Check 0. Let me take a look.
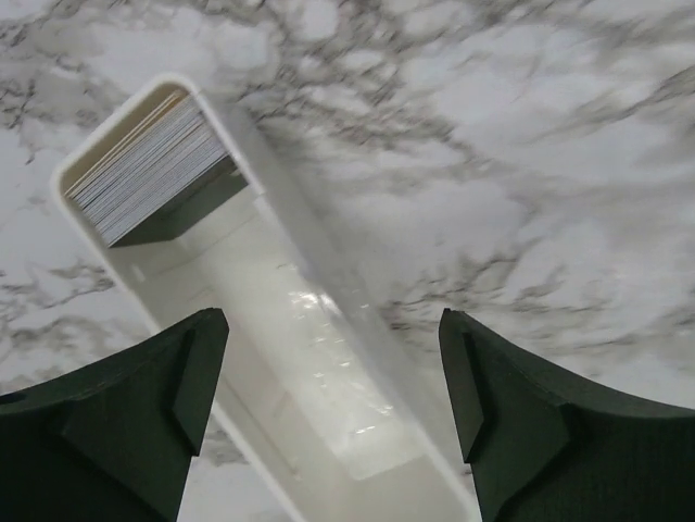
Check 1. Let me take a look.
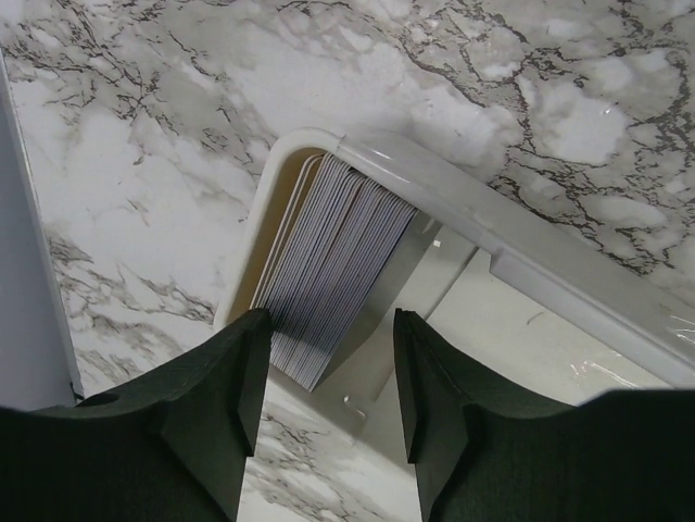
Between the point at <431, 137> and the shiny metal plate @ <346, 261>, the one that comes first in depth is the shiny metal plate @ <346, 261>.
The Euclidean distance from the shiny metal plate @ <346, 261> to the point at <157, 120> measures 14.1 centimetres.
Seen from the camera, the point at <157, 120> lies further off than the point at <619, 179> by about 6.4 centimetres.
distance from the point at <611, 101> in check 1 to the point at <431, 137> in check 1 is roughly 5.9 centimetres
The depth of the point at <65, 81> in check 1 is 22.0 centimetres.
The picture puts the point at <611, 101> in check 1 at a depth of 13.6 centimetres.
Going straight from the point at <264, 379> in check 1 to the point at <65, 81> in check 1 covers 19.7 centimetres.
